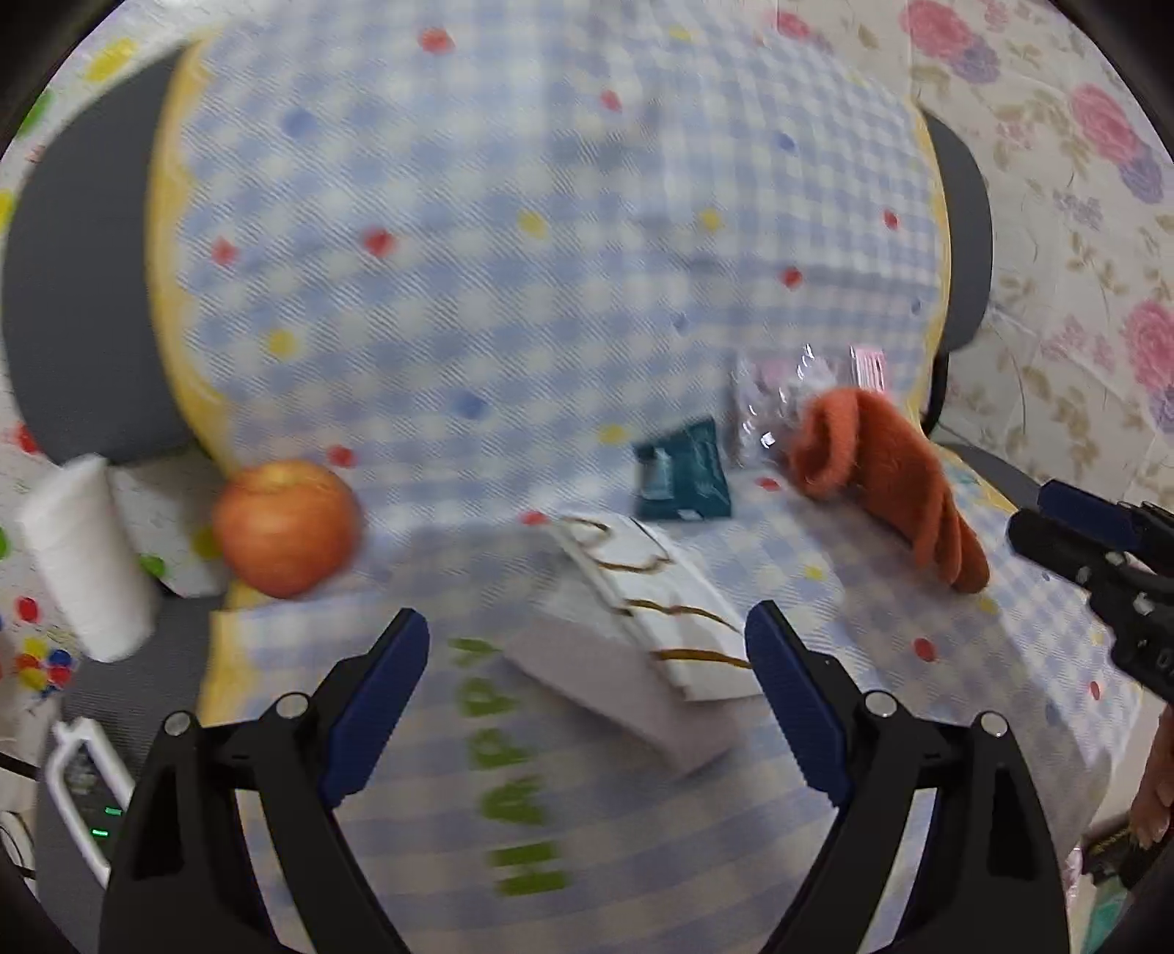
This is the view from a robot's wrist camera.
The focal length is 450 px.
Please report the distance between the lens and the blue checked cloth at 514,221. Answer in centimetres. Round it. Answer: 18 cm
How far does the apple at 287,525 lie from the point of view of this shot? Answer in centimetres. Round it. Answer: 18 cm
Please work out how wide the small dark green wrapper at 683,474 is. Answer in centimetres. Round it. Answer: 5 cm
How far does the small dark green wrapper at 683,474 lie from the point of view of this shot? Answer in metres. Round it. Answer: 0.26 m
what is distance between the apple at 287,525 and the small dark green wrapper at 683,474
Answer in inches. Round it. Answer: 9 in
